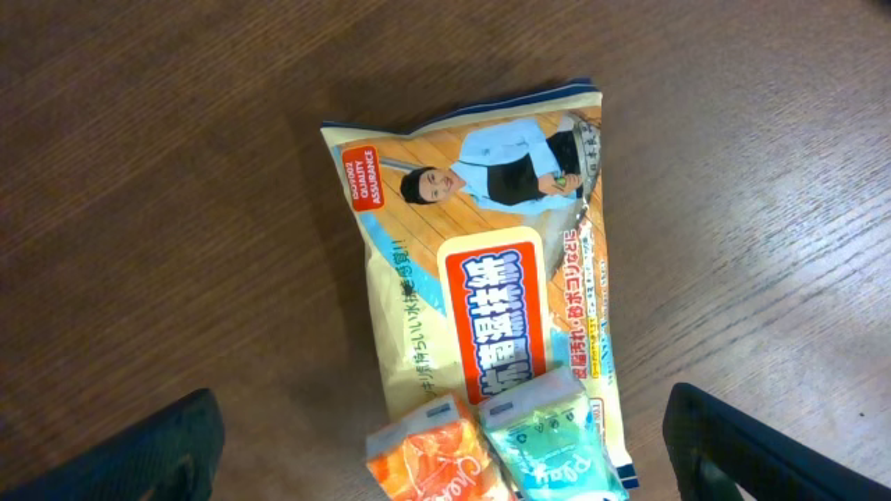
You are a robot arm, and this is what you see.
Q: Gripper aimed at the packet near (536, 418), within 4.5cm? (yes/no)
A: No.
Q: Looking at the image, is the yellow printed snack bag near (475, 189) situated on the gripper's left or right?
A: Right.
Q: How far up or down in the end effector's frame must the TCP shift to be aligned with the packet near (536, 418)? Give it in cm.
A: 9.2cm down.
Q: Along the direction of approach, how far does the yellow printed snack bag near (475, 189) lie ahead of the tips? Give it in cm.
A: Approx. 12.7cm.
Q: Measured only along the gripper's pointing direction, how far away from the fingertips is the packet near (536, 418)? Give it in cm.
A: Approx. 8.5cm.
